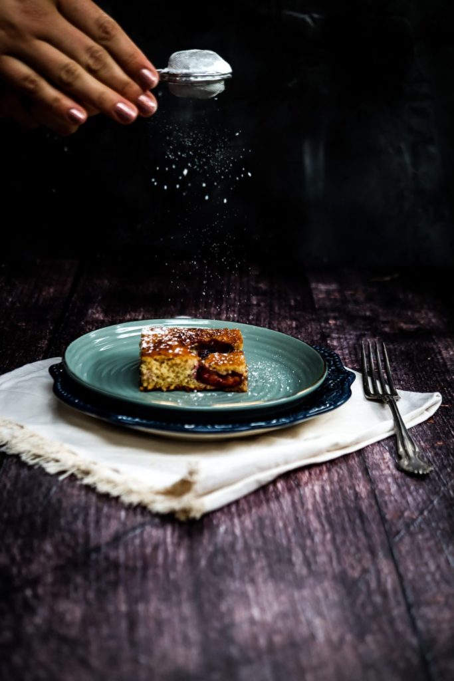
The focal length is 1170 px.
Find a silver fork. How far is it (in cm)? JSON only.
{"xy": [391, 399], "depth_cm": 88.9}
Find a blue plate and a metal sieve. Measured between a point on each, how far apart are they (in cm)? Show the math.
Blue plate: at (207, 420), depth ≈ 80.4 cm
Metal sieve: at (193, 76), depth ≈ 95.8 cm
Difference across the image ≈ 27.1 cm
Depth difference = 95.8 - 80.4 = 15.4 cm
Total distance = √(difference across the image² + depth difference²) = √(27.1² + 15.4²) = 31.2 cm
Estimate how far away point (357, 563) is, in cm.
71.6
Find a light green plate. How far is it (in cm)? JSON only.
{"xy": [262, 356], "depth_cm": 94.2}
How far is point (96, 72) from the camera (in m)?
0.859
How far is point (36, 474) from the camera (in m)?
0.787
